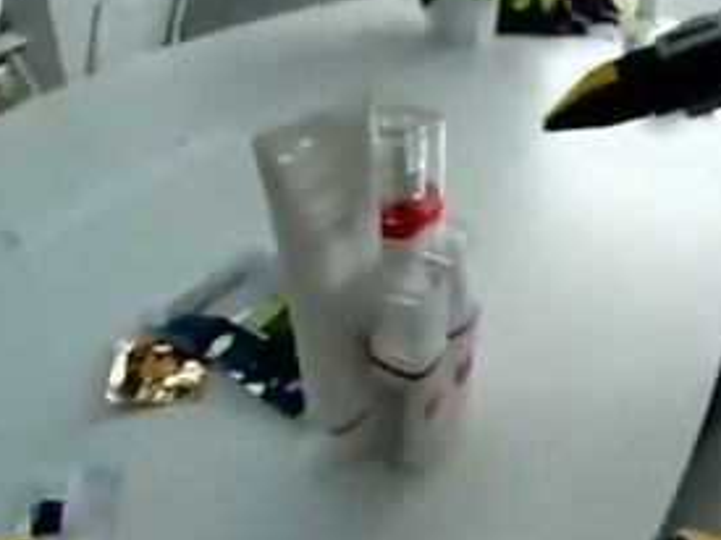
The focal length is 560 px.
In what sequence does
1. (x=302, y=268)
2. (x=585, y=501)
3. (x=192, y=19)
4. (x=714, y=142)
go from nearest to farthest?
1. (x=302, y=268)
2. (x=585, y=501)
3. (x=714, y=142)
4. (x=192, y=19)

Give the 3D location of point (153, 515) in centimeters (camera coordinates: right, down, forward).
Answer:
(-10.8, 12.8, 25.7)

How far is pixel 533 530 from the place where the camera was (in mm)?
245

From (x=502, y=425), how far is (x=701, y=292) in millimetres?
225

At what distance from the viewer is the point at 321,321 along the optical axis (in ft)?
0.730

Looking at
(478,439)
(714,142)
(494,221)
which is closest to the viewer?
(478,439)

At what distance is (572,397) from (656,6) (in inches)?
60.02

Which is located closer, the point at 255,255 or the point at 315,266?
the point at 315,266

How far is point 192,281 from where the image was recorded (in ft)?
1.375

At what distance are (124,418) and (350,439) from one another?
0.140 meters

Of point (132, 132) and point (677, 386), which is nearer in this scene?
point (677, 386)

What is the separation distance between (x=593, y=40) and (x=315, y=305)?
1.156 meters

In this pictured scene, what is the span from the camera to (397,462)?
0.281 metres

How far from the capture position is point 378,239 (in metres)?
0.233

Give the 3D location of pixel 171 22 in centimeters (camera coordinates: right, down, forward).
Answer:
(-50.4, -68.6, 135.0)

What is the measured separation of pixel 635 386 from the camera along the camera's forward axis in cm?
31.6

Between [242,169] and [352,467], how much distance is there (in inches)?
15.05

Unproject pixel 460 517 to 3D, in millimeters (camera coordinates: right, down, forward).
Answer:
(51, 123, 255)

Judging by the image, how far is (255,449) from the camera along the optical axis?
29.3cm

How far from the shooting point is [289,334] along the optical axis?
362mm

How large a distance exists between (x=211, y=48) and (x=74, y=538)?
1.051 metres

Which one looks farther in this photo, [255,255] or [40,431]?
[255,255]

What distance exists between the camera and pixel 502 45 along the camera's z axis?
1.009 metres
